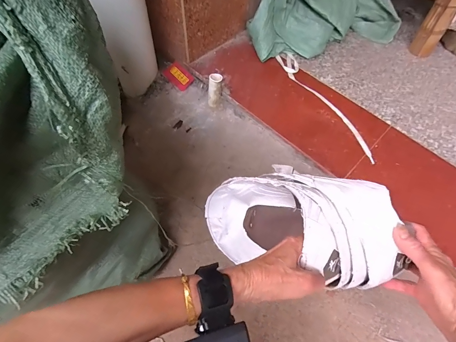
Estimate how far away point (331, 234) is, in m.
0.348
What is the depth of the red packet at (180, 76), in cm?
75.2
